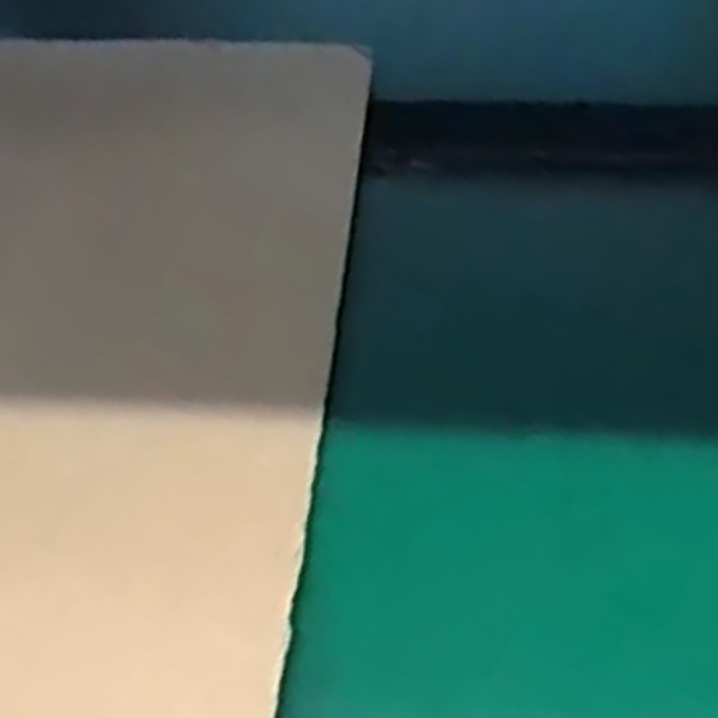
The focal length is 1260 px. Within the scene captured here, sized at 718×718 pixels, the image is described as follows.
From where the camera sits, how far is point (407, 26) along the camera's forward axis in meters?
0.735

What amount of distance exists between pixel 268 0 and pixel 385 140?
0.193 metres

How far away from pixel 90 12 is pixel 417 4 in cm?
19.1

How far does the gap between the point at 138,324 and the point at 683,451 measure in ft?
0.877

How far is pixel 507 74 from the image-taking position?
29.26 inches

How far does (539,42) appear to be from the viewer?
0.736 metres

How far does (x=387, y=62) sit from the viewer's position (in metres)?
0.741

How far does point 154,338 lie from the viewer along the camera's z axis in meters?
0.605

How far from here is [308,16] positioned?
0.741 metres

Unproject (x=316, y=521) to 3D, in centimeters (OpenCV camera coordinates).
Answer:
(-1.6, 5.9, 45.1)

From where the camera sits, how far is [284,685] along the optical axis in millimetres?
407

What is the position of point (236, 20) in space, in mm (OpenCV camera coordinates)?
(-72, -197, 749)

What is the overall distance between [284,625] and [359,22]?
42.2cm

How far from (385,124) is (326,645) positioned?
0.903 ft

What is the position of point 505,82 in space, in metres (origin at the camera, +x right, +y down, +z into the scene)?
(0.085, -0.160, 0.744)

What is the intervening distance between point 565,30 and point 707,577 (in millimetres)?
395

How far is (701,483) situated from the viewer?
46.4cm

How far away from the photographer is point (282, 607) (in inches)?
16.76
